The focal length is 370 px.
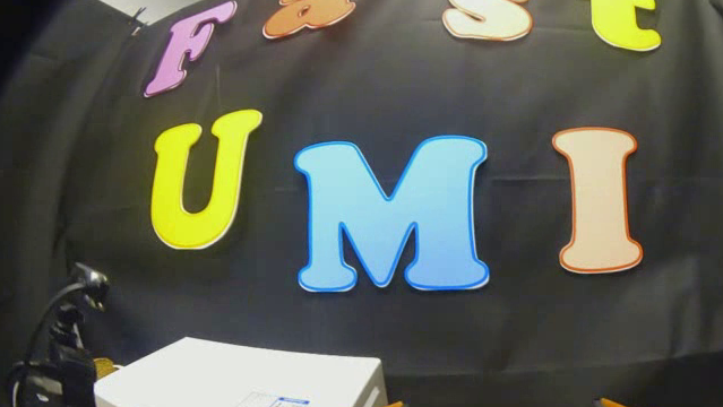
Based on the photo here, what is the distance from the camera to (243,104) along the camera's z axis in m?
0.731

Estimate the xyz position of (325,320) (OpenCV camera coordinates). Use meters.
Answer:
(-0.079, 0.239, 0.648)

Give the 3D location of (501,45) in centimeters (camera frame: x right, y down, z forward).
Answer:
(25.1, -38.3, 64.9)

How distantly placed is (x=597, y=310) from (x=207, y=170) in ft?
2.726

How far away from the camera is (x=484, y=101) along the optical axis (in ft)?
2.087

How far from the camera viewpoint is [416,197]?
2.098ft

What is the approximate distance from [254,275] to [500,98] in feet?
1.989

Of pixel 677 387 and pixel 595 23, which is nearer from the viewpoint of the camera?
pixel 677 387

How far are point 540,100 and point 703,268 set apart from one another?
50.4cm

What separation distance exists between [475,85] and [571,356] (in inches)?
24.16

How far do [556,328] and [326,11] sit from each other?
913 millimetres

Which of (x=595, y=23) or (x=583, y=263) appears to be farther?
(x=595, y=23)

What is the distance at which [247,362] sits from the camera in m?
0.523

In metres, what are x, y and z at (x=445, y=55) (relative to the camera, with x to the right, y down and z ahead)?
(0.139, -0.343, 0.669)

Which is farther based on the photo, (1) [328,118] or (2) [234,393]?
(1) [328,118]

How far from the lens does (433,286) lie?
611 mm

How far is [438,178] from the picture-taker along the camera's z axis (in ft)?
2.082

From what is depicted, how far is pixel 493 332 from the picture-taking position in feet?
1.850

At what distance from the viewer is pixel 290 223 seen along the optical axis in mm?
686

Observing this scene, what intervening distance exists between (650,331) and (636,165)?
373mm

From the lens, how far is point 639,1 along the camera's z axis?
1.902 ft
